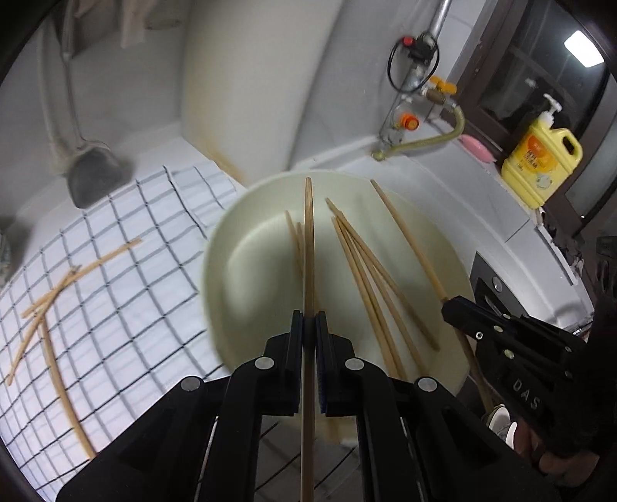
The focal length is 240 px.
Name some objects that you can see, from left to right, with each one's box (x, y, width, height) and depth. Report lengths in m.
- cream plastic basin: [203, 171, 269, 270], 0.235 m
- yellow hose: [372, 105, 93, 56], 0.479 m
- pink soap dish: [459, 134, 37, 29], 0.384 m

